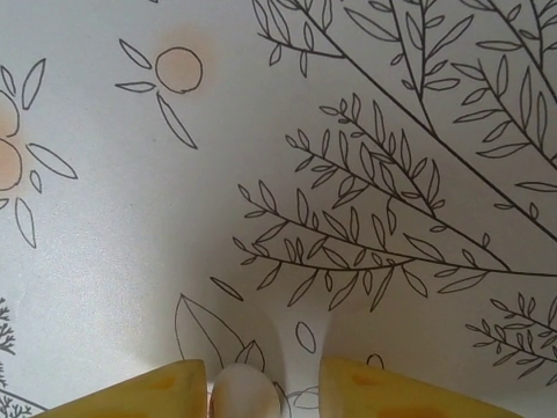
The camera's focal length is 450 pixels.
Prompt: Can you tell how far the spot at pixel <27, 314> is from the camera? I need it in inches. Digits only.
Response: 4

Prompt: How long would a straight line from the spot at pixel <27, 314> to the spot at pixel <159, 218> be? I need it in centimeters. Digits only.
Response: 4

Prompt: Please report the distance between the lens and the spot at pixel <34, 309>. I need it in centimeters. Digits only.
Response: 9

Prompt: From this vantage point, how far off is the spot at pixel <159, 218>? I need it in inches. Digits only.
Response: 3

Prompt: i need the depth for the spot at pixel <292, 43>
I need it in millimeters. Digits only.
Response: 77

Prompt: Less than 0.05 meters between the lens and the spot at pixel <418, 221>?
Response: Nope

